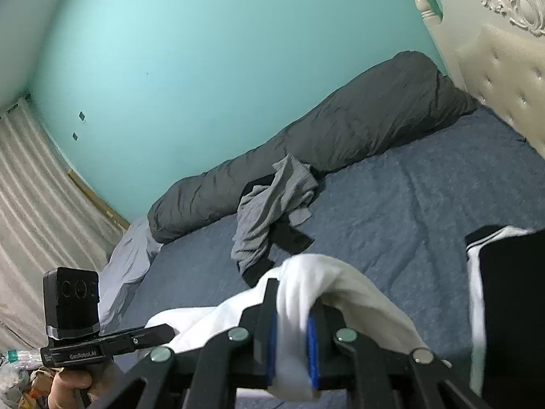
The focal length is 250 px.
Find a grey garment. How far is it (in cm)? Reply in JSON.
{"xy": [290, 191], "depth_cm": 92.3}
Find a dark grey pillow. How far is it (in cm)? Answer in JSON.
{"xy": [401, 99], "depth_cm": 73.8}
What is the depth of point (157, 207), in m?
1.449
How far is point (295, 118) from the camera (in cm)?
118.9
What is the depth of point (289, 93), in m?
1.106
